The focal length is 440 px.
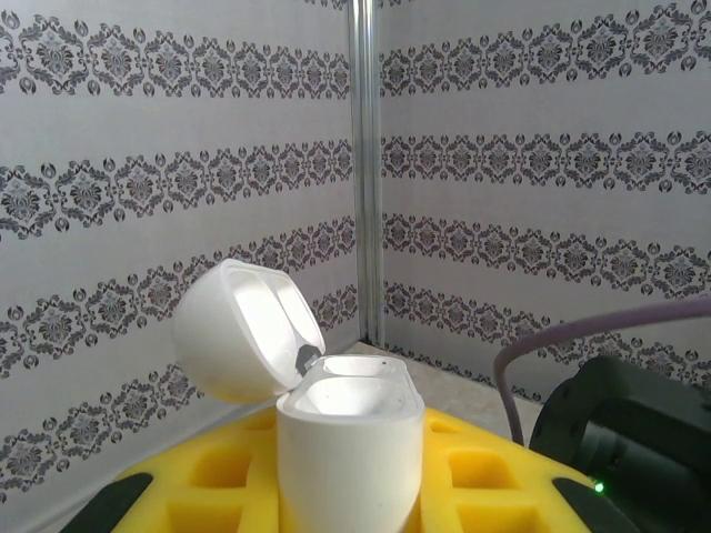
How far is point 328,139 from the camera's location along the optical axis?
2.381 feet

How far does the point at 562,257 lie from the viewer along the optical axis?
0.620m

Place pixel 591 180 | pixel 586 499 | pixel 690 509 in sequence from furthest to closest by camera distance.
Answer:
pixel 591 180 > pixel 690 509 > pixel 586 499

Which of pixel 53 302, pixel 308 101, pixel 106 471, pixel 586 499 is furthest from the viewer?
pixel 308 101

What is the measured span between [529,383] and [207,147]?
23.76 inches

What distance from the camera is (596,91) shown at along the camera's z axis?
0.540 meters

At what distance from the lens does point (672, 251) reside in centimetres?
53.2

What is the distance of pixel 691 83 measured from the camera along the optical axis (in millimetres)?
480

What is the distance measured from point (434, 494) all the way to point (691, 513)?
178mm

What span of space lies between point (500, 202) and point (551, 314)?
185 millimetres

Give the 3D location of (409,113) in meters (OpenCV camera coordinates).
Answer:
(0.101, -0.257, 0.718)

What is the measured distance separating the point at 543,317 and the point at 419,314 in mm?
226

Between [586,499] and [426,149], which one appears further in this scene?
[426,149]

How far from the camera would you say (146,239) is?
0.525 m

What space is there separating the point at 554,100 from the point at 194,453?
636mm

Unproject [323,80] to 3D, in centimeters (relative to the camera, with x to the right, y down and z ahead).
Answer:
(-3.9, -30.3, 69.6)

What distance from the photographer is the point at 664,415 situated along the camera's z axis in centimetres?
17.2

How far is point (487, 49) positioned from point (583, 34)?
12.4cm

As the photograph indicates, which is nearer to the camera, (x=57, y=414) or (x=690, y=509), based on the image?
(x=690, y=509)

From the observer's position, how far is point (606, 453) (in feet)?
0.590

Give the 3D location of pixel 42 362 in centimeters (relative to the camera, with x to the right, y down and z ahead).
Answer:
(-32.5, 9.8, 46.1)

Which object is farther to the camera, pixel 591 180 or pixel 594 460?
pixel 591 180

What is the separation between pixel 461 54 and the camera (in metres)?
0.635
